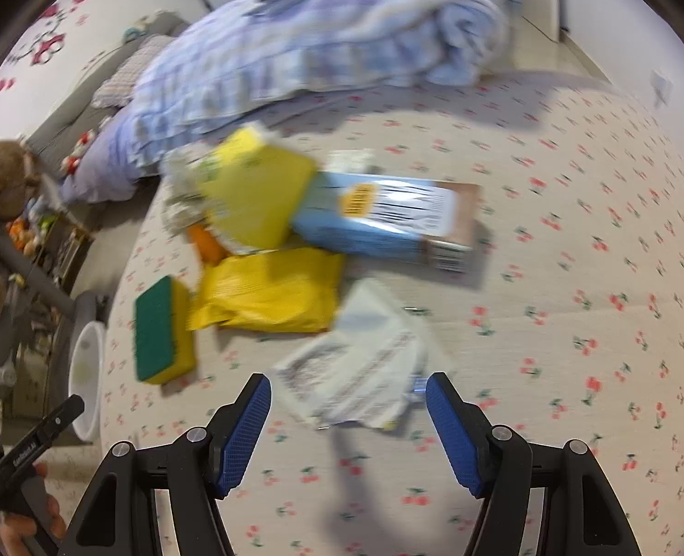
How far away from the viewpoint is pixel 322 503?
0.134 meters

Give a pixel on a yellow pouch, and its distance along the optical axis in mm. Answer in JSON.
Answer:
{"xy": [256, 198], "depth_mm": 151}

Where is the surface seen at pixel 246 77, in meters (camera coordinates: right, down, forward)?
(-0.113, -0.241, 0.262)

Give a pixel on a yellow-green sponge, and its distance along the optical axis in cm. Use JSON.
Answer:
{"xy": [161, 331], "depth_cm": 19.6}

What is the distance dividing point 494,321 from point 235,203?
0.546 ft

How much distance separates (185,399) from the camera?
0.196 metres

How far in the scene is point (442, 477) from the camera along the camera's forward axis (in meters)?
0.123

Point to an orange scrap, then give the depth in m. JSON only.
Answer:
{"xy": [205, 244], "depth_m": 0.234}

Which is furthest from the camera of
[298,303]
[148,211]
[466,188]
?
[148,211]

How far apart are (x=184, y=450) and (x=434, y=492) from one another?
0.446 ft

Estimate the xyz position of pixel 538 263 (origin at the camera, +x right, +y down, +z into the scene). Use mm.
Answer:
(131, -13, 157)

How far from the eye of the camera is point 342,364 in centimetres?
17.0

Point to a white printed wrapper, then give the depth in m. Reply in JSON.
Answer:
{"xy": [361, 364], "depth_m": 0.163}

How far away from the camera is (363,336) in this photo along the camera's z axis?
171mm

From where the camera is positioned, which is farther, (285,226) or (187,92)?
(187,92)

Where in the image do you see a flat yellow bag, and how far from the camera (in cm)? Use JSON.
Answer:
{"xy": [269, 290], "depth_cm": 19.4}

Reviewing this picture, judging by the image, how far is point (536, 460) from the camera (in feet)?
0.184

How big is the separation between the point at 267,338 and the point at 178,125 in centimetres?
39.9

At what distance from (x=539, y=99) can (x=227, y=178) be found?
1.105 ft

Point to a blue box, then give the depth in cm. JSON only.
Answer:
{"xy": [389, 221], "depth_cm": 16.4}

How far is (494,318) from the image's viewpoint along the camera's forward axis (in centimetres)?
15.4

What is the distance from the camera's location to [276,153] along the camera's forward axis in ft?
0.445
